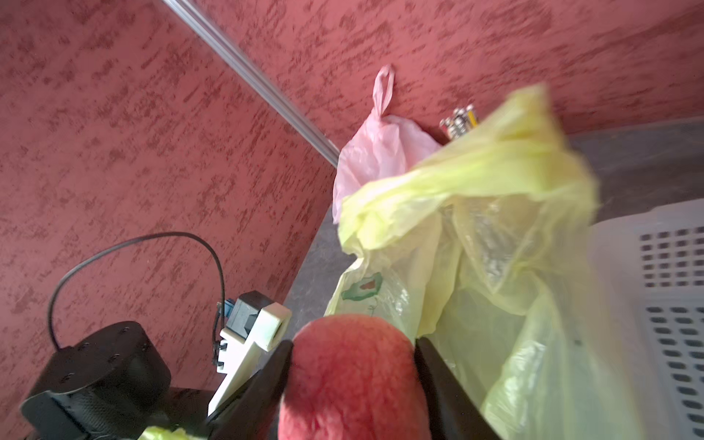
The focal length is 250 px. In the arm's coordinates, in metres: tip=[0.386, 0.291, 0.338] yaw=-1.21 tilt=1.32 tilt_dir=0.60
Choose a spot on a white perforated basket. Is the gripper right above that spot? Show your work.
White perforated basket: at (627, 239)
Going straight down, the gripper lands at: (349, 356)
Error right in the picture ≈ 0.143 m
Error up in the picture ≈ 0.117 m
Picture right, in the arm's axes = (cos(yaw), sin(yaw)) = (cos(-1.21), sin(-1.21)) = (0.353, -0.936)
Picture up, in the arm's axes = (-sin(yaw), cos(yaw)) = (0.936, 0.353)
Move = error right × picture right + error up × picture up = 0.143 × (0.353, -0.936) + 0.117 × (0.936, 0.353) = (0.160, -0.093) m
Goal = tip + move = (0.386, 0.291) + (0.160, -0.093) = (0.546, 0.198) m
Distance to move = √(0.160² + (-0.093)²) = 0.185 m
Lined up (within 0.02 m)? 0.185 ≥ 0.02, so no
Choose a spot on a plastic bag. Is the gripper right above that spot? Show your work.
Plastic bag: at (389, 144)
Going straight down, the gripper lands at: (349, 356)
Error right in the picture ≈ -0.046 m (measured parallel to the ground, though from here the point appears right of the landing spot)
Error up in the picture ≈ 0.403 m
Picture right, in the arm's axes = (cos(yaw), sin(yaw)) = (cos(-1.21), sin(-1.21)) = (0.353, -0.936)
Picture up, in the arm's axes = (-sin(yaw), cos(yaw)) = (0.936, 0.353)
Move = error right × picture right + error up × picture up = -0.046 × (0.353, -0.936) + 0.403 × (0.936, 0.353) = (0.361, 0.185) m
Goal = tip + move = (0.386, 0.291) + (0.361, 0.185) = (0.747, 0.476) m
Distance to move = √(0.361² + 0.185²) = 0.406 m
Lined up (within 0.02 m)? 0.406 ≥ 0.02, so no
